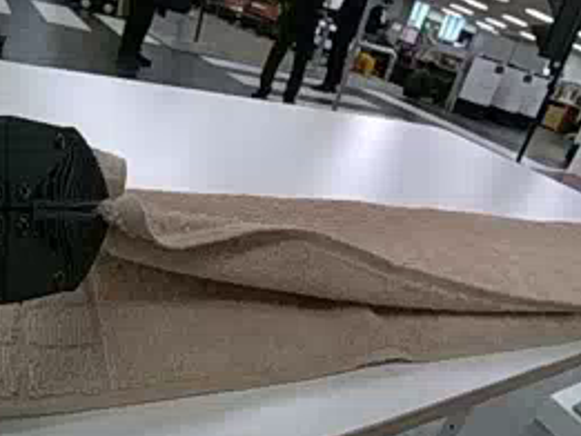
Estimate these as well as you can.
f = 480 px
Q: I need the actual distance from the point at [145, 250] to the point at [323, 127], not the on-screen one. Answer in inches.
A: 21.3
Q: the depth at the point at [428, 3] in inches?
A: 256.7
Q: What's the distance to the point at [185, 279] from the camera position in inches?
A: 10.6
Q: Identify whichever of the point at [145, 305] and the point at [464, 187] lies farther from the camera.
A: point at [464, 187]
Q: i need the depth for the point at [424, 167]
Answer in inches.
A: 27.4
Q: Which one is deeper in the image, the point at [145, 250] or the point at [323, 127]?
A: point at [323, 127]
